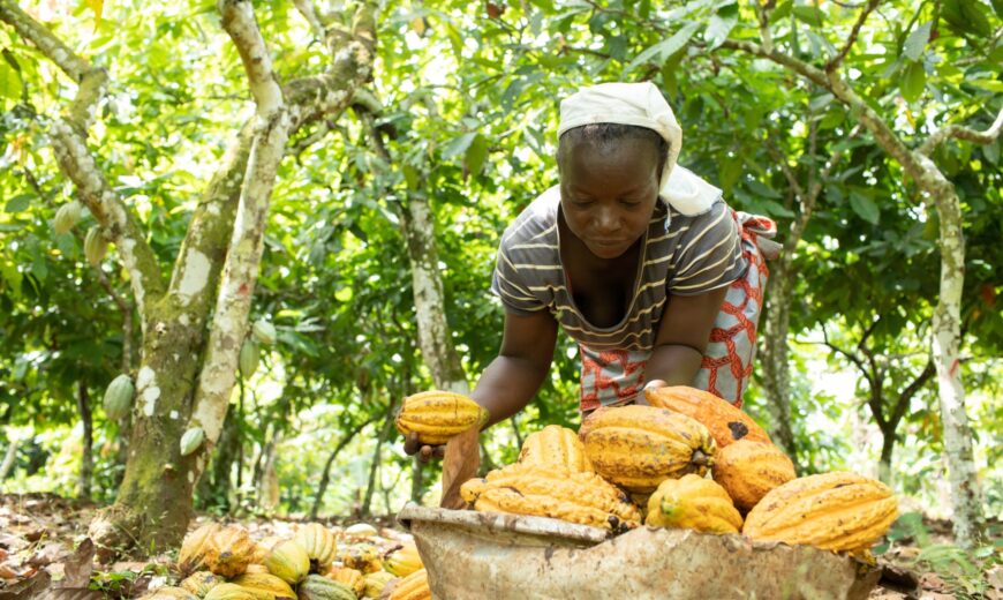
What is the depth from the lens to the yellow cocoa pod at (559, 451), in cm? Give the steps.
Edges: (518, 457), (592, 467)
Real size parallel to the image plane ≈ 12.9 cm
Size in the image = sqrt((592 - 518)^2 + (467 - 457)^2) = 75 px
Focal length ≈ 950 px
Depth = focal length * real size / size in the image = 950 * 12.9 / 75 = 163.4 cm
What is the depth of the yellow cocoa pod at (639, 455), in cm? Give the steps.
Edges: (583, 447), (716, 447)
Real size parallel to the image plane ≈ 21.9 cm
Size in the image = 716 - 583 = 133 px
Depth = focal length * real size / size in the image = 950 * 21.9 / 133 = 156.4 cm
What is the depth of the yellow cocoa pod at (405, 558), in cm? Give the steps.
Edges: (384, 568), (418, 552)
Real size parallel to the image plane ≈ 10.1 cm
Size in the image = sqrt((418 - 384)^2 + (568 - 552)^2) = 38 px
Depth = focal length * real size / size in the image = 950 * 10.1 / 38 = 252.5 cm
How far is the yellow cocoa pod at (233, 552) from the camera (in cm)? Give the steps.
Edges: (230, 525), (230, 579)
Real size parallel to the image plane ≈ 13.6 cm
Size in the image = 579 - 525 = 54 px
Depth = focal length * real size / size in the image = 950 * 13.6 / 54 = 239.3 cm
